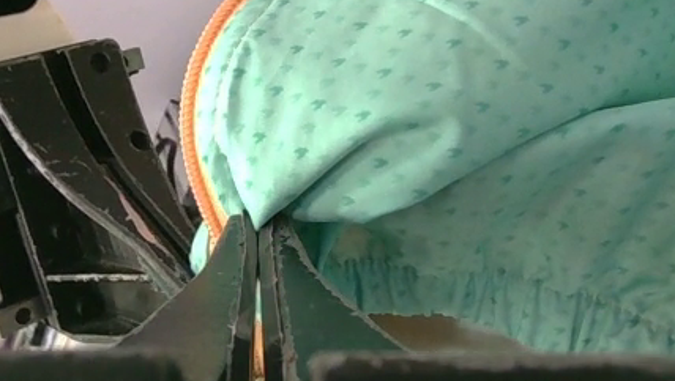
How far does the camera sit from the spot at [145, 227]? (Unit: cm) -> About 21.2cm.
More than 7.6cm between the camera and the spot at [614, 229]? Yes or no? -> Yes.
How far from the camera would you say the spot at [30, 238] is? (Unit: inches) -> About 9.0in.
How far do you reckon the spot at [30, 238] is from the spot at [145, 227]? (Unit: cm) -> About 4.9cm.
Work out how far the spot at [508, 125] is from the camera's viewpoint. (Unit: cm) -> About 14.1cm.
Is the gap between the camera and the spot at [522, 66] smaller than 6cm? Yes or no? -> No.
